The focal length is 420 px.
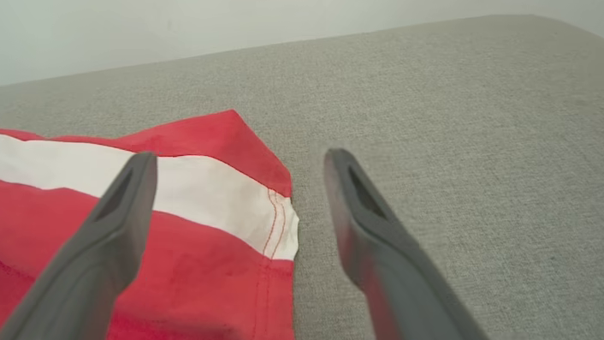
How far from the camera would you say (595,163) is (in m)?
0.270

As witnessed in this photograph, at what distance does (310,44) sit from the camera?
0.469m

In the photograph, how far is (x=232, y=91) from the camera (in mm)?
375

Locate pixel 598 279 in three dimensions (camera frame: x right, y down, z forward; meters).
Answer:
(0.140, 0.052, 0.213)

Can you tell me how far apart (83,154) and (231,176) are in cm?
10.6

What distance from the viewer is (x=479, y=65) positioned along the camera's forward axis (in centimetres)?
38.1

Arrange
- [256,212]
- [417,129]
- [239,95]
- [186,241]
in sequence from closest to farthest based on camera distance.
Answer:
[186,241], [256,212], [417,129], [239,95]

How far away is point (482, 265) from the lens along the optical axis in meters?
0.221

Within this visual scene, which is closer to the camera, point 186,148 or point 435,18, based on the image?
point 186,148

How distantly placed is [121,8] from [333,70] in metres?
0.392

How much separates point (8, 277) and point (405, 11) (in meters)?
0.607

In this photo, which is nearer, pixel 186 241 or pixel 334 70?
pixel 186 241

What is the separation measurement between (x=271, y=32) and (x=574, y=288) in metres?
0.533

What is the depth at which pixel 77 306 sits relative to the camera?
67mm

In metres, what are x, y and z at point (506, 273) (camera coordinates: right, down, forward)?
(0.099, 0.050, 0.217)

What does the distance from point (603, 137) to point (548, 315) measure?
5.89 inches

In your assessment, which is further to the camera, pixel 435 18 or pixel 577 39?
pixel 435 18

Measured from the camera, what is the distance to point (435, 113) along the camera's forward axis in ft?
1.046

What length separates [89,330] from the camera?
68 mm

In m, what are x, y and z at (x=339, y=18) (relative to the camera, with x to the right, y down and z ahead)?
(0.056, -0.230, 0.634)

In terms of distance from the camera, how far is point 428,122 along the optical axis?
311 millimetres

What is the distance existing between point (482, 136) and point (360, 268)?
23.8cm

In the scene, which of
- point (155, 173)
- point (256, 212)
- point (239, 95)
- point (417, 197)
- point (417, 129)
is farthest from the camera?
point (239, 95)
